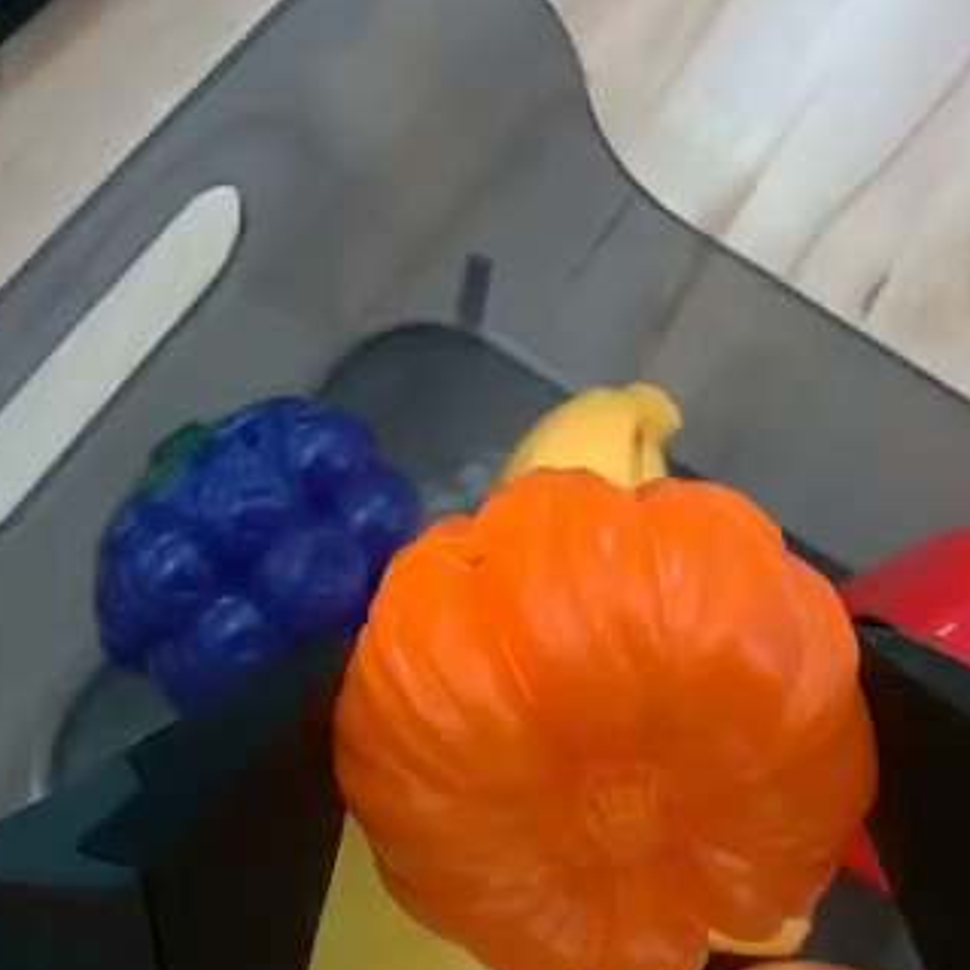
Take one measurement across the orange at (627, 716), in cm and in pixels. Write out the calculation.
Physical span ≈ 4.6 cm
Edge pixels: (408, 910), (805, 560)
Span in pixels = sqrt((805 - 408)^2 + (910 - 560)^2) = 529 px
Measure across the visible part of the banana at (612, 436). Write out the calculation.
Physical span ≈ 2.6 cm
Edge pixels: (524, 436), (673, 436)
Span in pixels = 673 - 524 = 149 px
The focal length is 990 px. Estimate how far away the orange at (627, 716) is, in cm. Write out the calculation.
Depth = focal length * physical span / span in pixels = 990 * 4.6 / 529 = 8.6 cm
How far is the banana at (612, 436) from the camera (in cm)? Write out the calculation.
Depth = focal length * physical span / span in pixels = 990 * 2.6 / 149 = 17.3 cm
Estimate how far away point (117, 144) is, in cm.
20.4
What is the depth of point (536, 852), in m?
0.082
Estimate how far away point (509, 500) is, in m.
0.090
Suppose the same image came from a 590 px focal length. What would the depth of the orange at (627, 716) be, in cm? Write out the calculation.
Depth = focal length * physical span / span in pixels = 590 * 4.6 / 529 = 5.1 cm
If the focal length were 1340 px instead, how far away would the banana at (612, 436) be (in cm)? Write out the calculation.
Depth = focal length * physical span / span in pixels = 1340 * 2.6 / 149 = 23.4 cm
